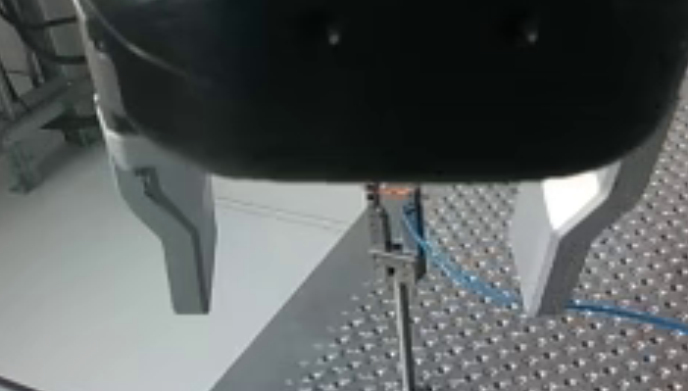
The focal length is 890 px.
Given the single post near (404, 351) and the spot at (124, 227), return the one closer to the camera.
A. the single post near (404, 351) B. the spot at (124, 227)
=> A
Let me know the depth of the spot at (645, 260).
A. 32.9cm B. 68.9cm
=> B
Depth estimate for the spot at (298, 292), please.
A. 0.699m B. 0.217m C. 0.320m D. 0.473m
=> A
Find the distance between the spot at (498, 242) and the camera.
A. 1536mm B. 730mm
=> B
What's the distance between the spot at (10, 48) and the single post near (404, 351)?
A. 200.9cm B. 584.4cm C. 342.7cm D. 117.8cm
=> A
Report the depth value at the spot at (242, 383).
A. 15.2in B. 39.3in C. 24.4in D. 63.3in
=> C
